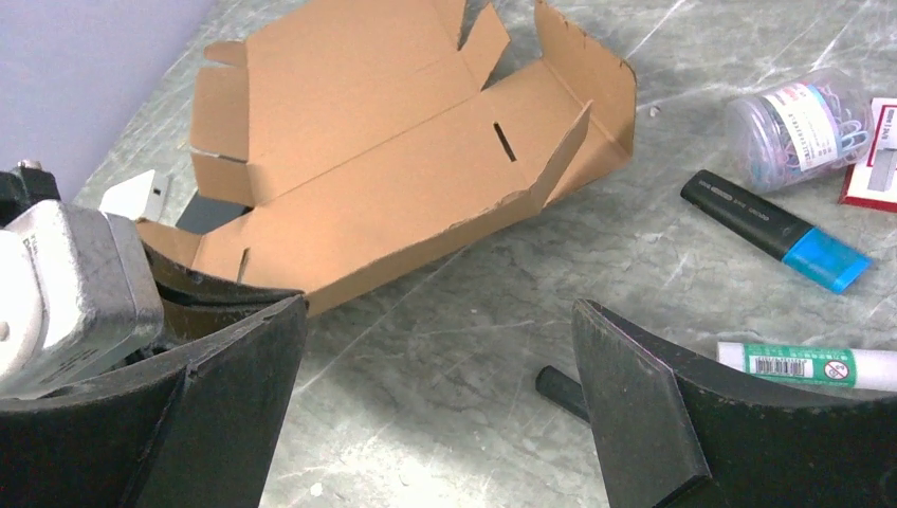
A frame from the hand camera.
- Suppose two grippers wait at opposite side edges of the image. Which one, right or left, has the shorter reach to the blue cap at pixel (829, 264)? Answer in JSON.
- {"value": "right"}
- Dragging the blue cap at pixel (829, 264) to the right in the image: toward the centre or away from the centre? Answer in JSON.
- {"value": "away from the centre"}
